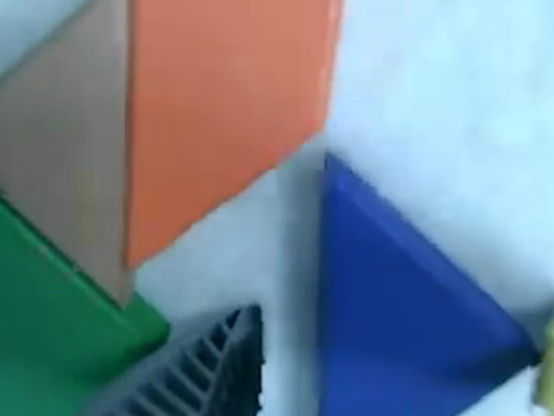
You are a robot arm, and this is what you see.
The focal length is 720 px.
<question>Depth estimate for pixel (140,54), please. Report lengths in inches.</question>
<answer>Maybe 3.5 in.</answer>
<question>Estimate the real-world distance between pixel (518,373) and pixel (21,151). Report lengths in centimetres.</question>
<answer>I'd say 7.9 cm.</answer>
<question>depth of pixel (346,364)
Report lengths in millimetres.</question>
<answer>Maybe 111 mm.</answer>
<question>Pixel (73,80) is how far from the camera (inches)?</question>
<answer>Estimated at 3.6 in.</answer>
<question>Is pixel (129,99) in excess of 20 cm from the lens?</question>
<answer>Nope.</answer>
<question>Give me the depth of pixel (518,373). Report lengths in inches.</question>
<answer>Approximately 4.3 in.</answer>
